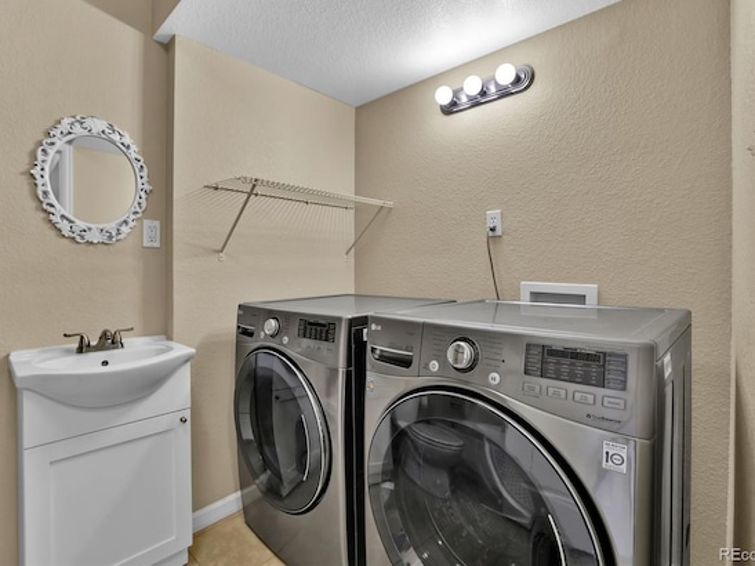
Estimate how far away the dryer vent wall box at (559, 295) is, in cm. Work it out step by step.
Edge pixels: (520, 291), (598, 295)
Real size ≈ 34.6 cm
Size in pixels = sqrt((598 - 520)^2 + (295 - 291)^2) = 78 px
Focal length ≈ 390 px
Distance = focal length * real size / size in pixels = 390 * 34.6 / 78 = 173.0 cm
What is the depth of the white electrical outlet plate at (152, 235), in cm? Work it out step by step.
Edge pixels: (151, 219), (151, 248)
Real size ≈ 13.5 cm
Size in pixels = 248 - 219 = 29 px
Distance = focal length * real size / size in pixels = 390 * 13.5 / 29 = 181.6 cm
